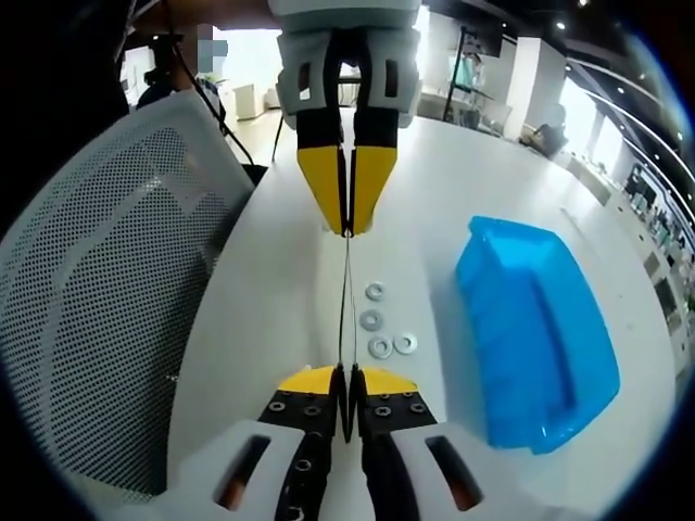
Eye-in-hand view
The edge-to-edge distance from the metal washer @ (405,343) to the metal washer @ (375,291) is 3.0 cm.
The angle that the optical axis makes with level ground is 48°.
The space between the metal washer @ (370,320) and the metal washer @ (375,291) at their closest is 0.9 cm.
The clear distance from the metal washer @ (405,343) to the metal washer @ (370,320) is 1.2 cm.
